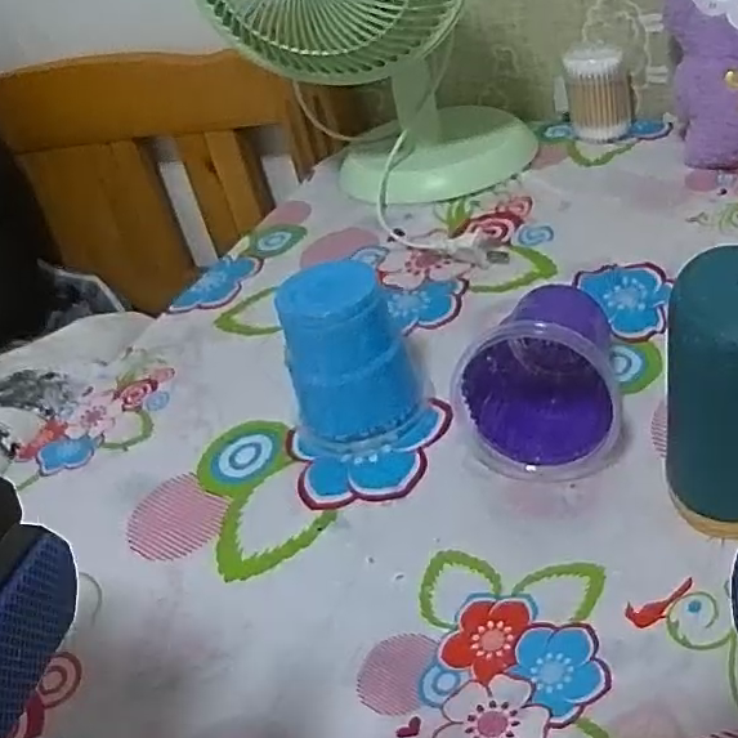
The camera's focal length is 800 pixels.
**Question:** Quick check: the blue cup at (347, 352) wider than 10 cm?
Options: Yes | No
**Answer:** No

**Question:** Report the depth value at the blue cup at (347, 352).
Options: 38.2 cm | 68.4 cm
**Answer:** 38.2 cm

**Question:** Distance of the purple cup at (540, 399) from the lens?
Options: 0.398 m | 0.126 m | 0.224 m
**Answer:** 0.398 m

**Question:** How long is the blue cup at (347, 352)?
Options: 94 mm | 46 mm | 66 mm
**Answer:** 94 mm

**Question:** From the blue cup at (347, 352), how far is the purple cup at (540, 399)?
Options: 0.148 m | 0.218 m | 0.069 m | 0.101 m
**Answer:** 0.101 m

